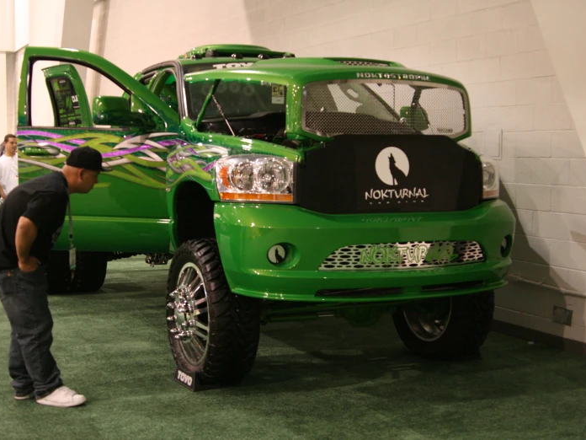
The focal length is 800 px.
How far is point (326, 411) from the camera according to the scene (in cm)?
428

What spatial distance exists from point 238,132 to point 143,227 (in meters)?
1.06

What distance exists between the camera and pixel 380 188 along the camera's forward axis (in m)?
4.40

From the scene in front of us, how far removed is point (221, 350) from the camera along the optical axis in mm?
4408

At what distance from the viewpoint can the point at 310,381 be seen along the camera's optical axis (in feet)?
16.0

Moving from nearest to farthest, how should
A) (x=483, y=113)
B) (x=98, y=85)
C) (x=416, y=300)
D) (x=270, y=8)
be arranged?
(x=416, y=300) < (x=483, y=113) < (x=270, y=8) < (x=98, y=85)

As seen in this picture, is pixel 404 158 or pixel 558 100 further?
pixel 558 100

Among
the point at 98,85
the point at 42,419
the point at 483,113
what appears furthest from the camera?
the point at 98,85

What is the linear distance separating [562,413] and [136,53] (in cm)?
1063

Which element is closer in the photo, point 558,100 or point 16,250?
point 16,250

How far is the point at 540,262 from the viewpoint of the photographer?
5927mm

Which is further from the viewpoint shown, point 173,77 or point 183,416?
point 173,77

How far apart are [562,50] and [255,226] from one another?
243cm

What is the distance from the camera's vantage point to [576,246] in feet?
18.4

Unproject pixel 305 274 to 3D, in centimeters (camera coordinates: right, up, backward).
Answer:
(6, -28, -415)

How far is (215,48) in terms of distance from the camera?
6.91 metres

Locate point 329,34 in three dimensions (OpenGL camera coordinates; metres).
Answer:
(0.37, 1.85, -8.03)

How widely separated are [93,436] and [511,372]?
105 inches

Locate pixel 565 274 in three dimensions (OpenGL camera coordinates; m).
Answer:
(1.93, -0.38, -5.73)

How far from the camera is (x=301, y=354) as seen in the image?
5.53 metres

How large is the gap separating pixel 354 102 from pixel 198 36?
631 centimetres

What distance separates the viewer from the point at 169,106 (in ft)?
19.7

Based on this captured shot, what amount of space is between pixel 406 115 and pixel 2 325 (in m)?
3.63
